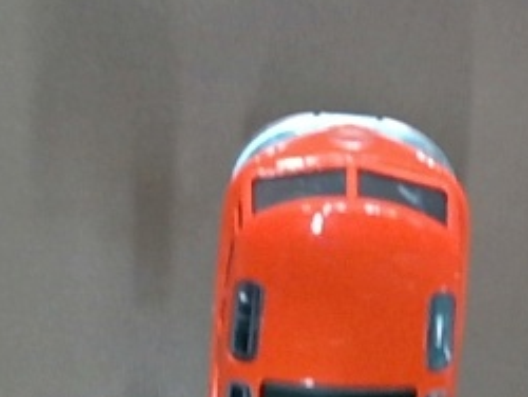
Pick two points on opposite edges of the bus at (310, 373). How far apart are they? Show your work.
Actual span ≈ 4.3 cm
Edges: (212, 368), (454, 382)
Span in pixels = √((454 − 212)² + (382 − 368)²) = 242 px
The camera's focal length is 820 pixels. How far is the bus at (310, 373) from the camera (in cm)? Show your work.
Depth = focal length × actual span / span in pixels = 820 × 4.3 / 242 = 14.6 cm
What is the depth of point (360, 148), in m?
0.145
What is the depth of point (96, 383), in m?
0.191
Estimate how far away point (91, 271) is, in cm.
18.8
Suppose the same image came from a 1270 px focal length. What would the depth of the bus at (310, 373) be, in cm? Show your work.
Depth = focal length × actual span / span in pixels = 1270 × 4.3 / 242 = 22.6 cm
